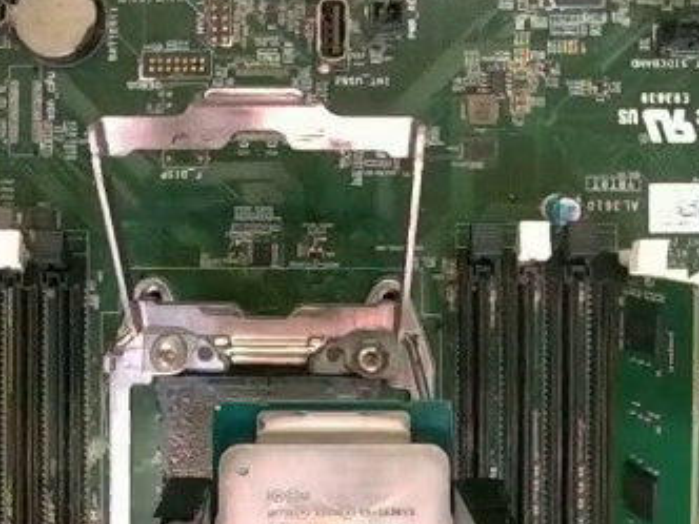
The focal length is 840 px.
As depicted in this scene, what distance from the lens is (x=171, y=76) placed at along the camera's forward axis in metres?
0.192

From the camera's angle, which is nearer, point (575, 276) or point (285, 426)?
point (285, 426)

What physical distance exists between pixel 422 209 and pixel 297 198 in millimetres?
29

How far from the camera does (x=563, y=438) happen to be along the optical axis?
0.654ft

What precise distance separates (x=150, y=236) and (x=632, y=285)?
10.8cm

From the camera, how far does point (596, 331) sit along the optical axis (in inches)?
7.74

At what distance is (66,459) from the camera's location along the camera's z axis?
7.77 inches

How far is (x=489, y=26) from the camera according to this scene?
0.195m

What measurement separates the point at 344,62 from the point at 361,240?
0.042 metres

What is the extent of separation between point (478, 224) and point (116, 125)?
86 mm

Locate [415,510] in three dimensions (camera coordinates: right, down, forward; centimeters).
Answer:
(1.2, 4.5, 15.9)

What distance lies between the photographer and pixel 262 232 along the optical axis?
196 millimetres

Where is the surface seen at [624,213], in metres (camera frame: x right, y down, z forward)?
(0.063, -0.012, 0.199)

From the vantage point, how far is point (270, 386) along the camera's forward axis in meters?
0.195

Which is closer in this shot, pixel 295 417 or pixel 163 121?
pixel 295 417

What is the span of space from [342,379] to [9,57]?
4.31 inches

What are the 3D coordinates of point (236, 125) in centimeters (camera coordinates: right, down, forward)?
(-2.6, -3.2, 19.1)

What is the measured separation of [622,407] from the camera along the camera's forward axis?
0.629ft

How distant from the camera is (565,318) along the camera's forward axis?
196mm

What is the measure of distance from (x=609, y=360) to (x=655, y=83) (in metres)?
0.065

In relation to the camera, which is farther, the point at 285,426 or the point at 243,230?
the point at 243,230
